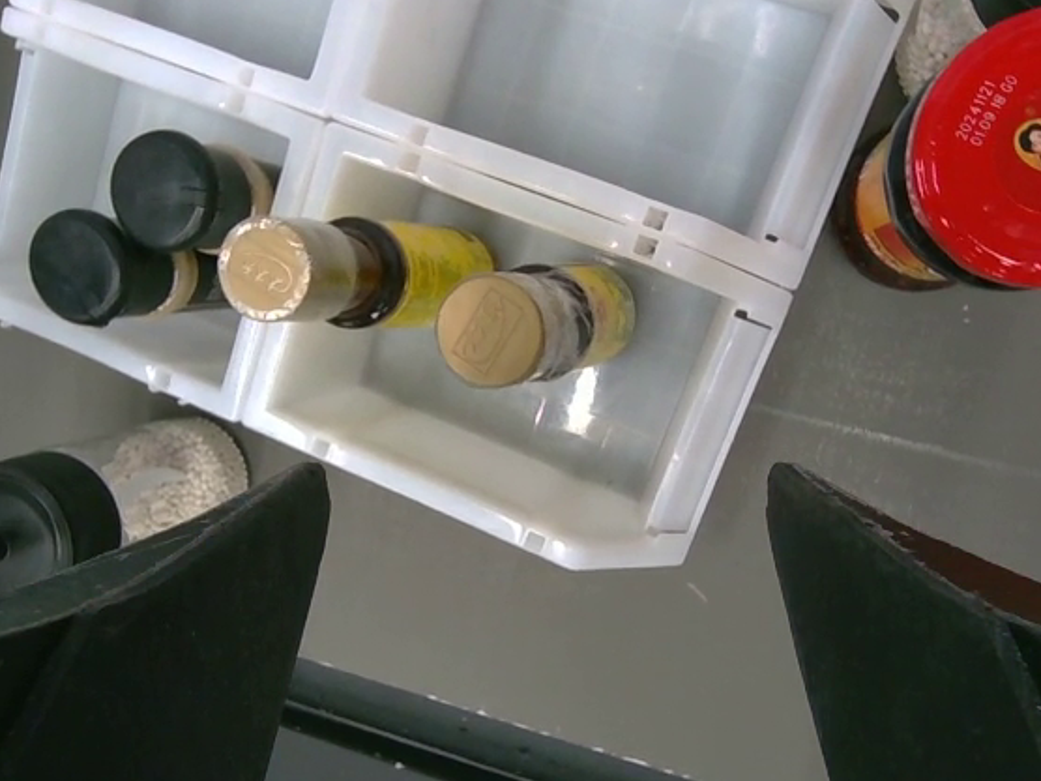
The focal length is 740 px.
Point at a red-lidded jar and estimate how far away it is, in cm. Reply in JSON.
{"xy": [1017, 176], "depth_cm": 17.3}
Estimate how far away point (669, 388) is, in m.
0.326
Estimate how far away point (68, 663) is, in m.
0.069
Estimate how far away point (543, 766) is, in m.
0.367
